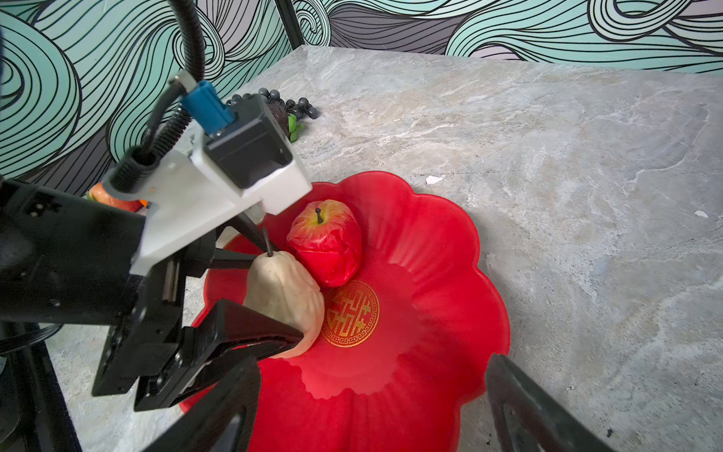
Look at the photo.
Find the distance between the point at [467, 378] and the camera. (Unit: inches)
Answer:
6.3 in.
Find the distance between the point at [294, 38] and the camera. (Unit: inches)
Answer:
29.0 in.
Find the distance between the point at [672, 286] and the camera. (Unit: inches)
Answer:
7.8 in.
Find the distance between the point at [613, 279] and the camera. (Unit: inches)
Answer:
8.3 in.
